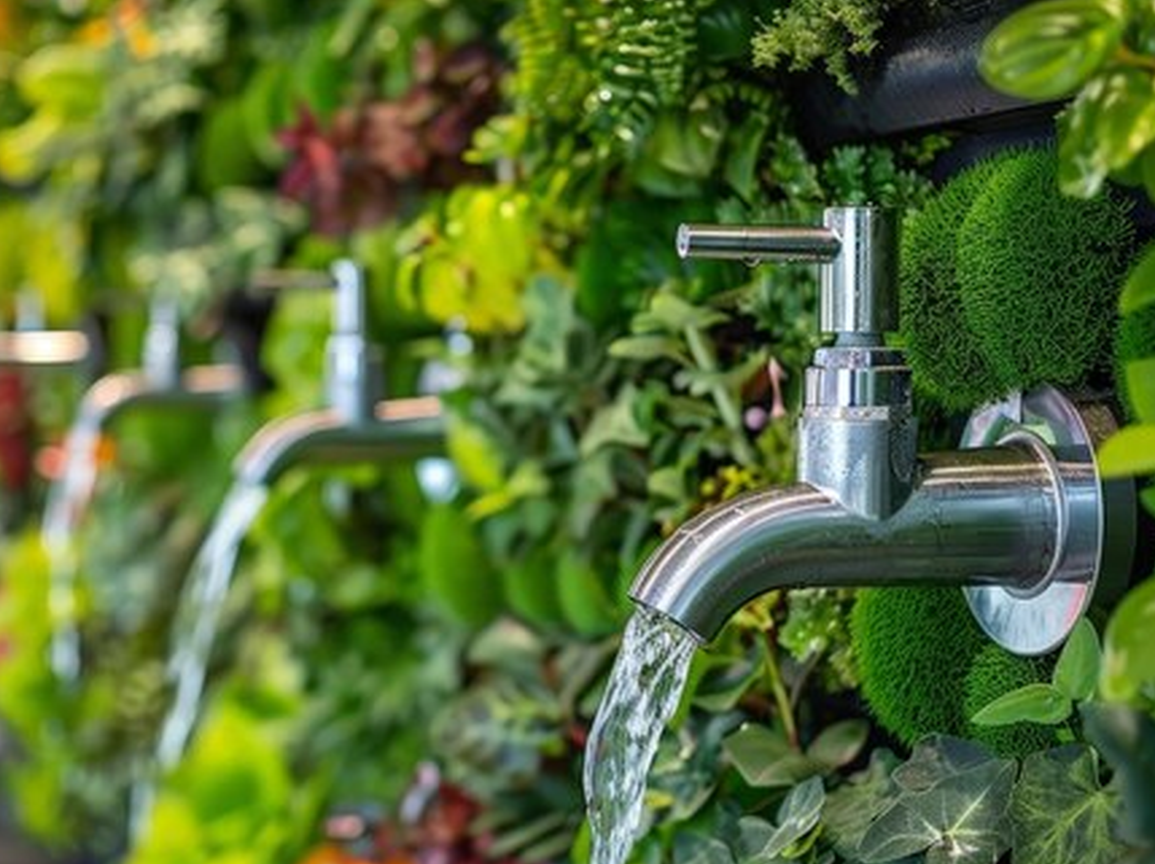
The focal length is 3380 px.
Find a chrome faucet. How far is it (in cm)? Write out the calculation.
Pixel: (889, 488)
Endpoints: (679, 251), (1121, 585)
Span in the image = sqrt((1121 - 679)**2 + (585 - 251)**2) = 554 px
Real span ~ 12.3 cm
Depth = focal length * real span / span in the image = 3380 * 12.3 / 554 = 75.0 cm
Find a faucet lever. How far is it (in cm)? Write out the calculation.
Pixel: (835, 257)
Endpoints: (679, 227), (897, 289)
Span in the image = sqrt((897 - 679)**2 + (289 - 227)**2) = 227 px
Real span ~ 5.1 cm
Depth = focal length * real span / span in the image = 3380 * 5.1 / 227 = 75.9 cm
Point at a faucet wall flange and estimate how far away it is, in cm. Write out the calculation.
Pixel: (1078, 520)
Endpoints: (1056, 647), (1059, 391)
Span in the image = sqrt((1059 - 1056)**2 + (647 - 391)**2) = 256 px
Real span ~ 5.7 cm
Depth = focal length * real span / span in the image = 3380 * 5.7 / 256 = 75.3 cm
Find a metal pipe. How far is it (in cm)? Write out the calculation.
Pixel: (857, 547)
Endpoints: (636, 580), (1072, 488)
Span in the image = sqrt((1072 - 636)**2 + (580 - 488)**2) = 446 px
Real span ~ 9.8 cm
Depth = focal length * real span / span in the image = 3380 * 9.8 / 446 = 74.3 cm
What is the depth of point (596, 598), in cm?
97.8
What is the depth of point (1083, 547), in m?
0.745
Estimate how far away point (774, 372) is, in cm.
88.9
